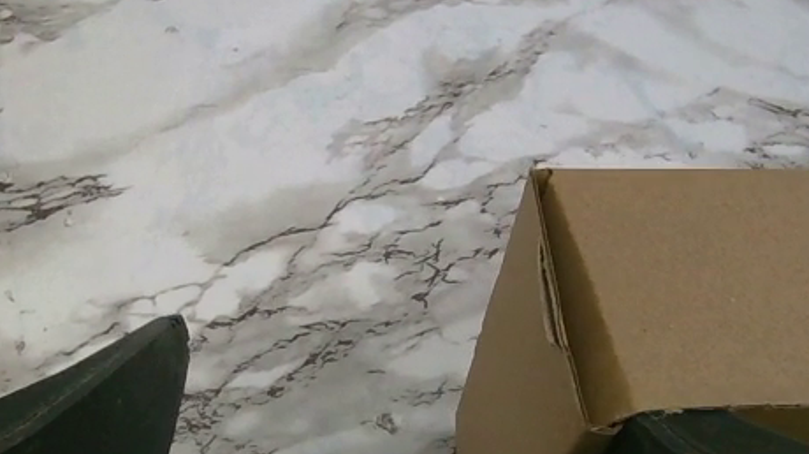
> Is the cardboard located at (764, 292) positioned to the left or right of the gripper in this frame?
right
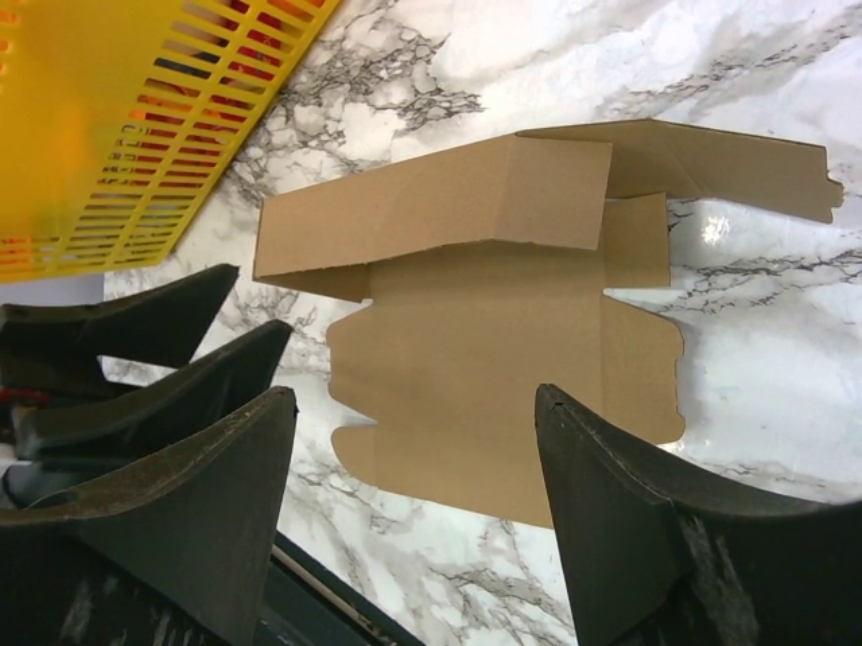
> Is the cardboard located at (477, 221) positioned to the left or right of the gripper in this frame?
right
